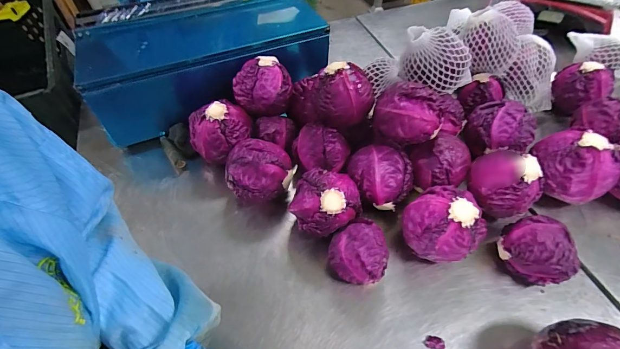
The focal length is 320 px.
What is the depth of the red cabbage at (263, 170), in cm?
58.6
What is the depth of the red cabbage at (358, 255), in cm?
50.8
